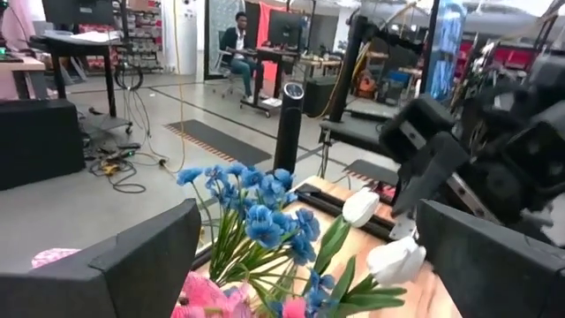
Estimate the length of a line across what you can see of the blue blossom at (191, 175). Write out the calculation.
Actual size ≈ 2.9 cm
Edges: (177, 179), (201, 173)
Apparent size = √((201 - 177)² + (179 - 173)²) = 25 px
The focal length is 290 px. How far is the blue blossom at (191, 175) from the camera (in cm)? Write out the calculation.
Depth = focal length × actual size / apparent size = 290 × 2.9 / 25 = 33.6 cm
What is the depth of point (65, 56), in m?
2.547
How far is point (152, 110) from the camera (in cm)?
387.4
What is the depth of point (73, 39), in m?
2.467
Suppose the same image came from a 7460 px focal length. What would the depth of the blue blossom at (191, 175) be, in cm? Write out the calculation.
Depth = focal length × actual size / apparent size = 7460 × 2.9 / 25 = 865.4 cm
